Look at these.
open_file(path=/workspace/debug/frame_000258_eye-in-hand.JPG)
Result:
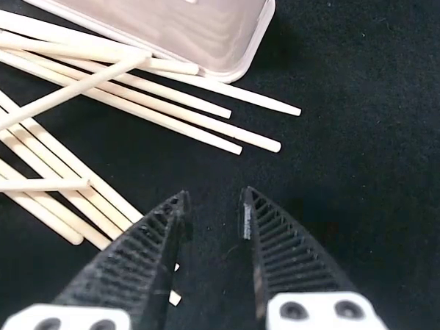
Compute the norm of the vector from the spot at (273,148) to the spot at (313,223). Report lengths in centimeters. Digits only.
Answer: 4.4
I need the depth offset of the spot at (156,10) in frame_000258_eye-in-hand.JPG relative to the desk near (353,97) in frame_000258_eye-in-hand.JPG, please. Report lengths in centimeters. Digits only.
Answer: -4.3
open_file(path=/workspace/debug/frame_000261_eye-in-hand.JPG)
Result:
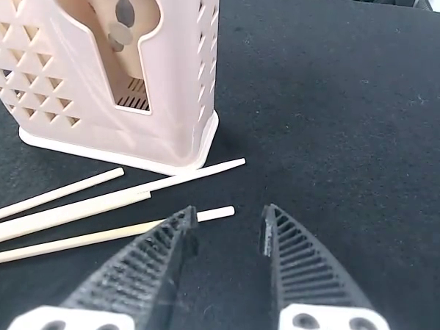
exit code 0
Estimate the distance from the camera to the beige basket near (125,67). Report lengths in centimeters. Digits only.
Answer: 18.1
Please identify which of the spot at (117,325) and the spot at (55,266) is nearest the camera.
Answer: spot at (117,325)
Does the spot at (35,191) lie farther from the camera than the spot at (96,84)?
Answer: yes
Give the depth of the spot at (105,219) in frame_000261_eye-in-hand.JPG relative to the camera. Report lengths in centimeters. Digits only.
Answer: 20.5
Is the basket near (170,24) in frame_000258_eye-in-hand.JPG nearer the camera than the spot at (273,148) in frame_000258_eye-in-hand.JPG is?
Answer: yes
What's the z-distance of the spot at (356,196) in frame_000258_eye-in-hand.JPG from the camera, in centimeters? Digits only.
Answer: 17.7
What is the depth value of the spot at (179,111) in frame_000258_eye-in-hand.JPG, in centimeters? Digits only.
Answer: 17.8
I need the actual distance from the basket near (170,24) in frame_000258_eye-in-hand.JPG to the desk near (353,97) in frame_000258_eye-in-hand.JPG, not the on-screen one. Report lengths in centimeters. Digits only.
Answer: 10.8
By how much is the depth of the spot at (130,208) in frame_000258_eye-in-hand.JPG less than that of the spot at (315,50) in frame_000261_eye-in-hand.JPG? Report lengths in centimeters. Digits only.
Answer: 12.8
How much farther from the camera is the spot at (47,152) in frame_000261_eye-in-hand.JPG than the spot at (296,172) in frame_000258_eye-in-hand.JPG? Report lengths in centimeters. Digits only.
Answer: 5.6
